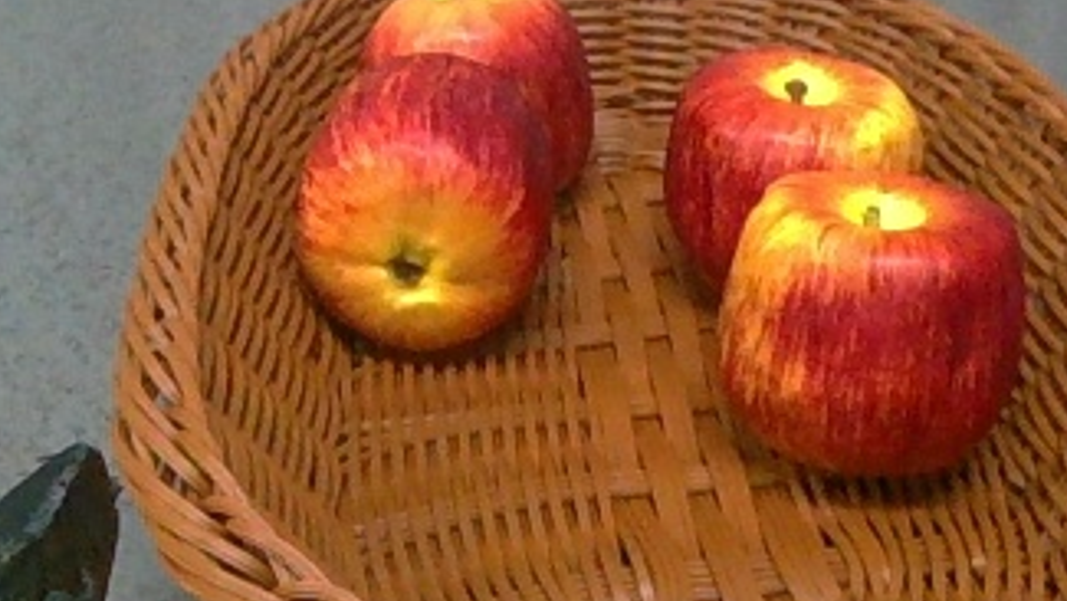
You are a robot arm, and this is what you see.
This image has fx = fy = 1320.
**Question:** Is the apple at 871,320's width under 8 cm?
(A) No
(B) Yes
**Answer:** (B) Yes

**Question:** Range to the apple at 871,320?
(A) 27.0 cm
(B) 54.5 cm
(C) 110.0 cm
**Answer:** (A) 27.0 cm

